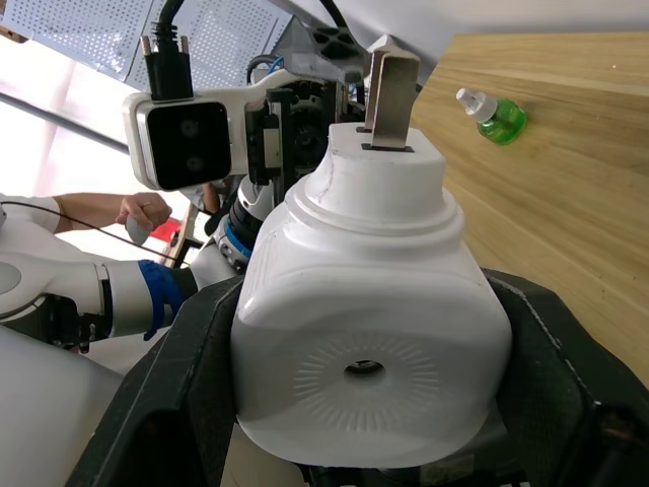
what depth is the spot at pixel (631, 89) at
about 13.3 inches
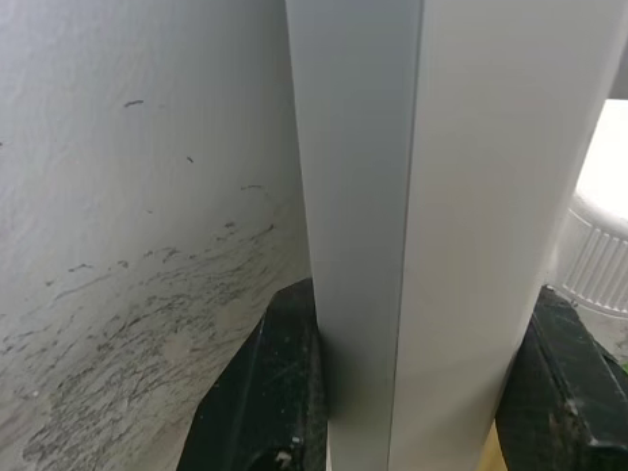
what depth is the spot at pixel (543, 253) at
about 2.3 inches
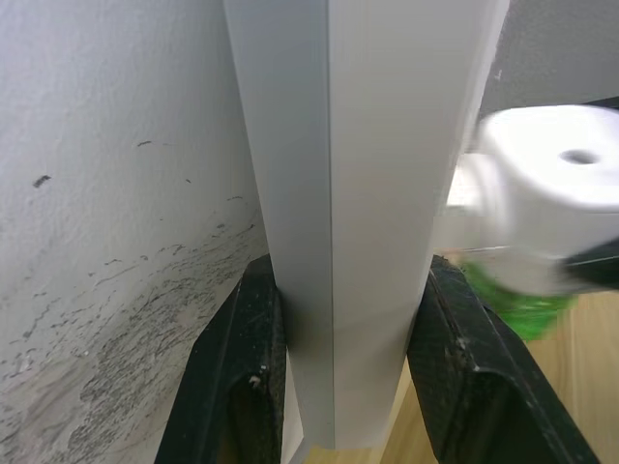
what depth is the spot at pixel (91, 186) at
about 3.0 inches
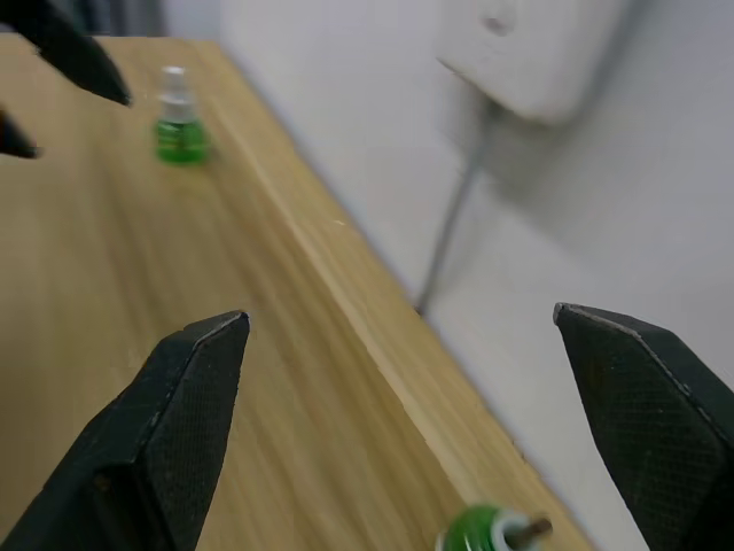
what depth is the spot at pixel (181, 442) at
about 2.6 inches
